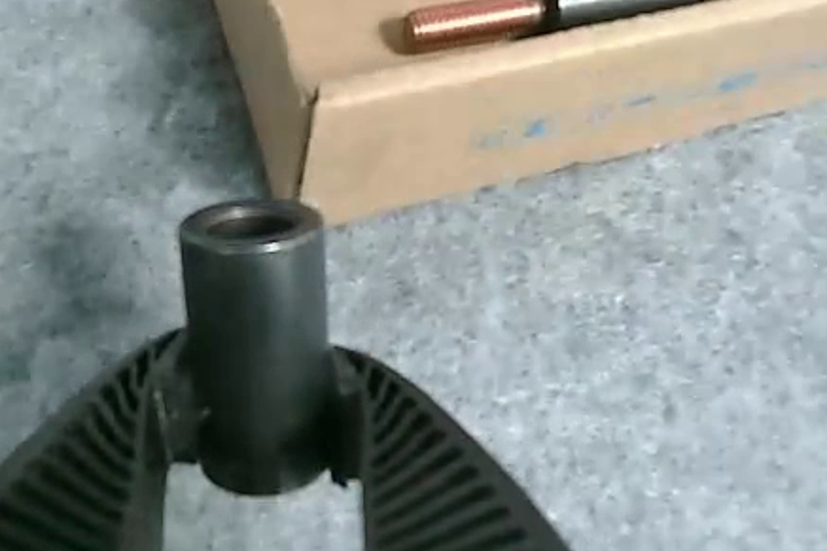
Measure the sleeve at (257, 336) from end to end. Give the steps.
Actual size ≈ 3.9 cm
Opposite edges: (248, 199), (269, 494)
Apparent size = √((269 − 248)² + (494 − 199)²) = 296 px
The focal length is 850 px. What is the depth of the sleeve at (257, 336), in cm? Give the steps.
Distance = focal length × actual size / apparent size = 850 × 3.9 / 296 = 11.2 cm
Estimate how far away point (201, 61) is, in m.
0.189
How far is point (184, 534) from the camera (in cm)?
14.6
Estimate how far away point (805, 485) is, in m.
0.160
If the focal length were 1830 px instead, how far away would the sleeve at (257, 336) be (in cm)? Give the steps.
Distance = focal length × actual size / apparent size = 1830 × 3.9 / 296 = 24.1 cm
